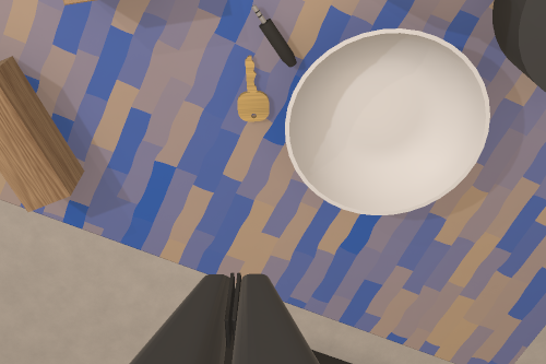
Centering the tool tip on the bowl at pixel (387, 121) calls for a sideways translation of 8.8 centimeters to the right.
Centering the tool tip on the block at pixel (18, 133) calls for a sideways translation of 16.9 centimeters to the left.
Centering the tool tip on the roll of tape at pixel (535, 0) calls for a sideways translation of 16.5 centimeters to the right.
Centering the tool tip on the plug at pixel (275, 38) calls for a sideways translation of 0.6 centimeters to the right.
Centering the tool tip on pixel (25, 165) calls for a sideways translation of 16.8 centimeters to the left.
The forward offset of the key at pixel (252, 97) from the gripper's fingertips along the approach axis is 29.1 centimeters.
